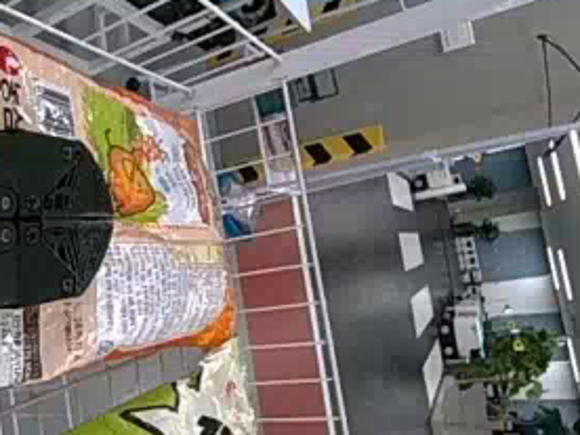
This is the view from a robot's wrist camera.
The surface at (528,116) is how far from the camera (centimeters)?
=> roughly 177.1 centimeters
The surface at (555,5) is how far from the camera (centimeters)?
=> roughly 172.2 centimeters
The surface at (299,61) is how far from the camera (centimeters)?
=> roughly 32.4 centimeters
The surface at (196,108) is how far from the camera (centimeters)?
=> roughly 35.5 centimeters
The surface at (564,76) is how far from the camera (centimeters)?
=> roughly 171.6 centimeters
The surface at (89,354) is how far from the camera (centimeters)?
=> roughly 17.5 centimeters
